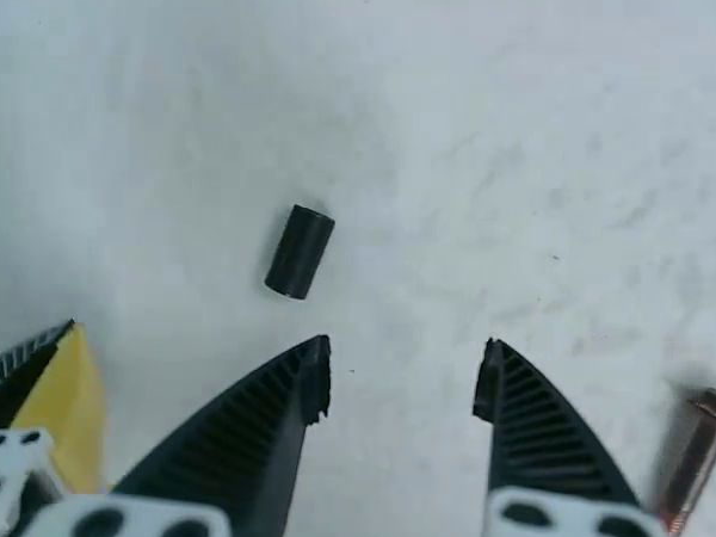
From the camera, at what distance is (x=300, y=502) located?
0.24 metres

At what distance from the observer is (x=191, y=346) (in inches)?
9.58

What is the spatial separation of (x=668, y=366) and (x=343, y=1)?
195 millimetres

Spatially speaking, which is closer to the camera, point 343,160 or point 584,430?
point 584,430

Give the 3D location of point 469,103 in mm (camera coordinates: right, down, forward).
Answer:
(45, -66, 216)

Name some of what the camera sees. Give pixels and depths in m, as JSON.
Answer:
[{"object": "copper-coloured bolt", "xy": [696, 462], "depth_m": 0.201}, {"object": "sleeve", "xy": [298, 253], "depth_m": 0.217}]

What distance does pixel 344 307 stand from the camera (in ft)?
0.76

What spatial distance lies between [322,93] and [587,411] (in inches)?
6.63

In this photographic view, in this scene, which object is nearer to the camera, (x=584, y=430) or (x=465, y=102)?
(x=584, y=430)

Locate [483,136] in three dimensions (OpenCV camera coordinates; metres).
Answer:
(0.051, -0.053, 0.215)

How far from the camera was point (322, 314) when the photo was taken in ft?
0.76

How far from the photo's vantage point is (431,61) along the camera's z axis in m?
0.22

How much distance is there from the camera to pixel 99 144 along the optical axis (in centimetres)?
24.3

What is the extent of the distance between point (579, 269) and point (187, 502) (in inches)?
6.97

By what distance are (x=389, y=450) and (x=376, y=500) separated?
23 mm

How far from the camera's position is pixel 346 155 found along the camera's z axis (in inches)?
8.86

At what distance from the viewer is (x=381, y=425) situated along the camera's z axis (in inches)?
9.11
